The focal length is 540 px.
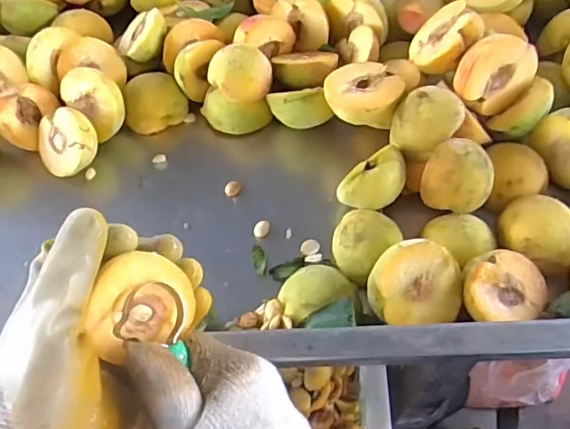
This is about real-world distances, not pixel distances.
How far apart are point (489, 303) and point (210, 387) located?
0.203 m

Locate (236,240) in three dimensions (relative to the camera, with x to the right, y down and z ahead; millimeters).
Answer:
(-40, 22, 455)

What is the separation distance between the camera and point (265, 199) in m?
0.480

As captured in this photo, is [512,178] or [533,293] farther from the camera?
[512,178]

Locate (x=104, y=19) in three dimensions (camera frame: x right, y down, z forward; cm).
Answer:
(-19.8, -21.5, 59.8)

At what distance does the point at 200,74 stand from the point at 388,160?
20.7 cm

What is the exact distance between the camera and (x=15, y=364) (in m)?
0.245

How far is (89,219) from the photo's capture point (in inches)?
11.36

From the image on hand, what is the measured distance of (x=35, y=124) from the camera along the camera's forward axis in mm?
503

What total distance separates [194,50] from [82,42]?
0.362 feet

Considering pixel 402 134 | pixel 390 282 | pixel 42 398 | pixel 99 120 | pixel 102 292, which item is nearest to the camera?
pixel 42 398

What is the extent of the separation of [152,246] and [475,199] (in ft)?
0.807

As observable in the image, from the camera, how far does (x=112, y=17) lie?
0.606m

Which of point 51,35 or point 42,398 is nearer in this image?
point 42,398

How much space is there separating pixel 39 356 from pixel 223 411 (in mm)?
88

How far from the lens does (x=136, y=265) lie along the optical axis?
0.954ft

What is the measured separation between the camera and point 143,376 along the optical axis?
0.892ft

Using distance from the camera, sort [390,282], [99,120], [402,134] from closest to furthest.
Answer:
[390,282], [402,134], [99,120]

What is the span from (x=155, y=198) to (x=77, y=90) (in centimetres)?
12.3

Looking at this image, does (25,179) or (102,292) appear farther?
(25,179)

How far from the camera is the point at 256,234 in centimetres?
45.1

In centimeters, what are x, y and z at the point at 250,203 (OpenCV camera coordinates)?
(-3.1, -1.0, 47.8)

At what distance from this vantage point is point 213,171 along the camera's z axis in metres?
0.507
